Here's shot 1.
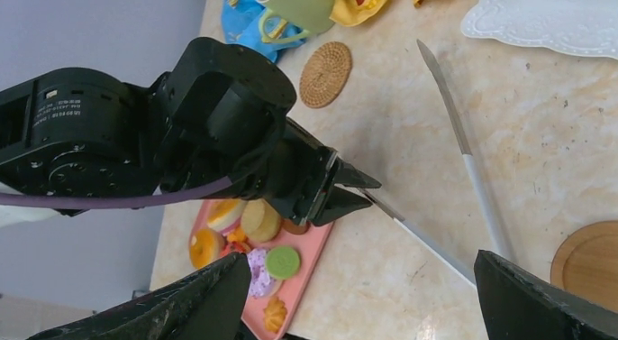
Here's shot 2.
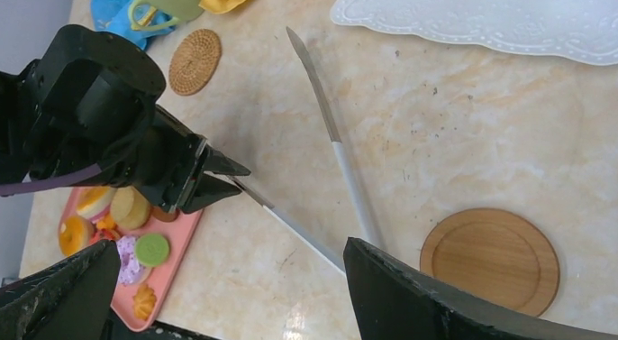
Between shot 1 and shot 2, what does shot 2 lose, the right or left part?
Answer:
left
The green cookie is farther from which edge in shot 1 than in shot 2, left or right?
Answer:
left
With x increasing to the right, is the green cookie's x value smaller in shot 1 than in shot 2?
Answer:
no
